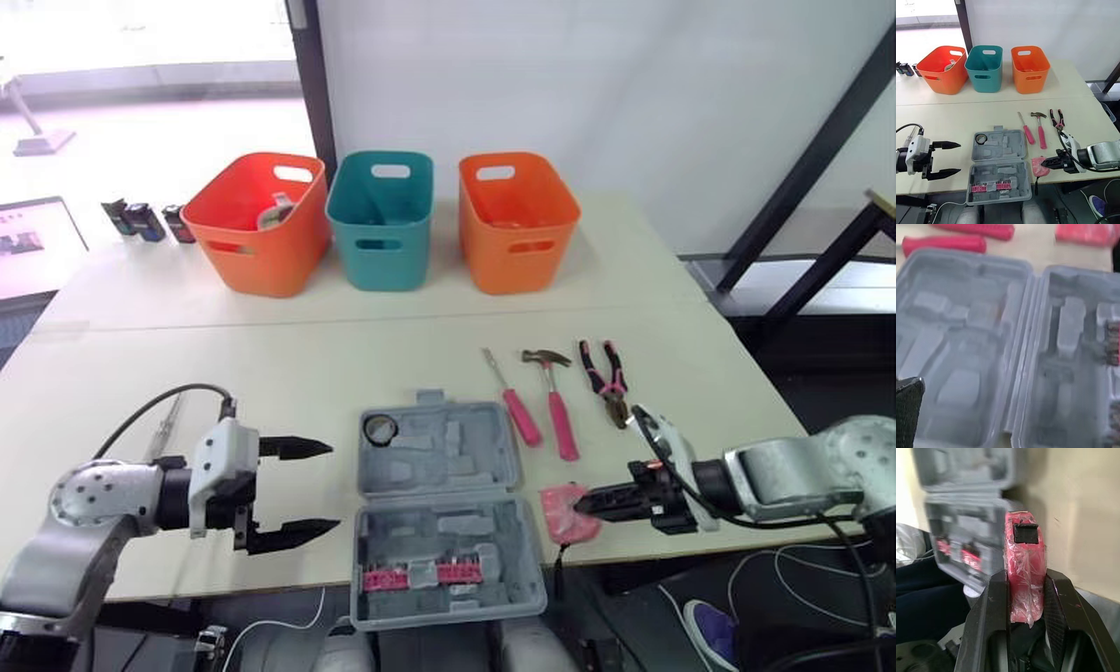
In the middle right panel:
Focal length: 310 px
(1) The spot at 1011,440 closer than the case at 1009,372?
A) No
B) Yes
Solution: B)
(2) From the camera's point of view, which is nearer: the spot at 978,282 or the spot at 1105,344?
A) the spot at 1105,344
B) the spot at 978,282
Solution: A)
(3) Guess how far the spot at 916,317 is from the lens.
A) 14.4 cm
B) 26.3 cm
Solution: B)
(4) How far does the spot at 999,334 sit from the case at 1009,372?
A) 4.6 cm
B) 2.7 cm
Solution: A)
